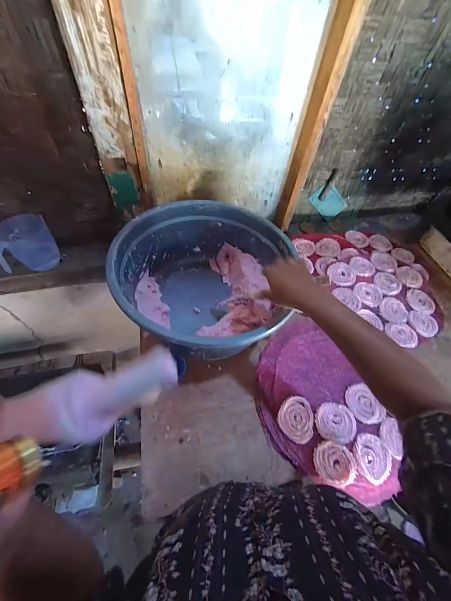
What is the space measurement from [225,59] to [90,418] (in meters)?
0.73

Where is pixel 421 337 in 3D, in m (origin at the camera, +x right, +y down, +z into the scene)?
(0.528, 0.099, 0.685)

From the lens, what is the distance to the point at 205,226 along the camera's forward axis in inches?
28.03

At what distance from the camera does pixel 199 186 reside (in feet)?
2.64

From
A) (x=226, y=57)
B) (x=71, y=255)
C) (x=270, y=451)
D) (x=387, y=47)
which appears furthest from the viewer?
(x=71, y=255)

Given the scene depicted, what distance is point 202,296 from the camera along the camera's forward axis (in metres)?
0.71

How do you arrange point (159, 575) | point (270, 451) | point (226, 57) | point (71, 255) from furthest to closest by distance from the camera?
point (71, 255) > point (226, 57) > point (270, 451) > point (159, 575)

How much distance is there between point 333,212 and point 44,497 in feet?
4.51

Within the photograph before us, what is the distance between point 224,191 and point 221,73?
0.30 meters

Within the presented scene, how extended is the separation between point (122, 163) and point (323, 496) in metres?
0.77

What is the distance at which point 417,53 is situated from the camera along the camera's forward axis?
66.4 centimetres

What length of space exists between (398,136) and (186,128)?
707mm

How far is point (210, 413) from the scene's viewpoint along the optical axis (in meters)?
0.53

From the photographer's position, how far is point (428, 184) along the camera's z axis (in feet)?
3.44

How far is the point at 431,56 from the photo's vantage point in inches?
26.50

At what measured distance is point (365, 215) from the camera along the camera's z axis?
1.06 metres

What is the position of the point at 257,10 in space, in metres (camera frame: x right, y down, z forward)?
(0.063, -0.584, 0.509)

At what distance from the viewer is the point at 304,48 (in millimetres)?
572

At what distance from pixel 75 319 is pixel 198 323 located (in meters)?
0.78

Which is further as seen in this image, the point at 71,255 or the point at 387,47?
the point at 71,255

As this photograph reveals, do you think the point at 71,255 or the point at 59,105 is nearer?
the point at 59,105

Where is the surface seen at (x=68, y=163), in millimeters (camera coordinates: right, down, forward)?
(-433, -378, 699)

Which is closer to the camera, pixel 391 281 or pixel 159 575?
pixel 159 575
